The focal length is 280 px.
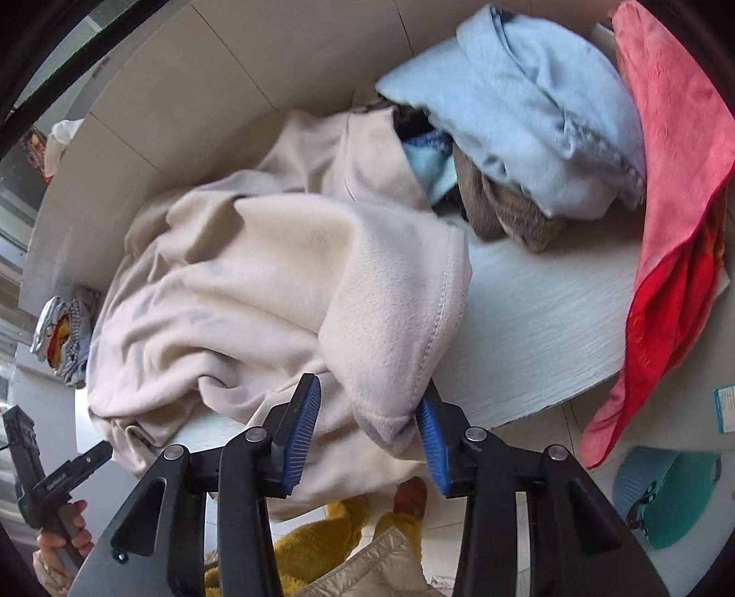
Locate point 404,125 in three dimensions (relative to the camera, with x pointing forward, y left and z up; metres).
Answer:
(0.224, -0.034, 0.169)

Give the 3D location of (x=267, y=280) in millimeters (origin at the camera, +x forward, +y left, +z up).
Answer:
(185, 68, 18)

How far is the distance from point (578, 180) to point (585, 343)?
0.369 ft

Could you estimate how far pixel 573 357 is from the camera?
0.16 metres

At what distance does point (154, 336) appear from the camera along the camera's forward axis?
225mm

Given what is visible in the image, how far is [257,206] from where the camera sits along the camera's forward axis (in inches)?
7.30

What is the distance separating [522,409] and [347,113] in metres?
0.33

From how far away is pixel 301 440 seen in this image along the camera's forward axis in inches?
3.33

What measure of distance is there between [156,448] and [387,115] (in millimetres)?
409

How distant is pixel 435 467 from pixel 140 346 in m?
0.31

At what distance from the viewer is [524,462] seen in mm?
65

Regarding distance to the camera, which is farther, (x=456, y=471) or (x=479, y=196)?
(x=479, y=196)

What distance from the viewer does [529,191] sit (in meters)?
0.14

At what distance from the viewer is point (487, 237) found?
8.09 inches

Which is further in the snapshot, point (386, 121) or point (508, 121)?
point (386, 121)

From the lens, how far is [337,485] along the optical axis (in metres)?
0.15

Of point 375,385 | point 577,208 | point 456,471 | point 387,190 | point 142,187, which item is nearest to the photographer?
point 456,471
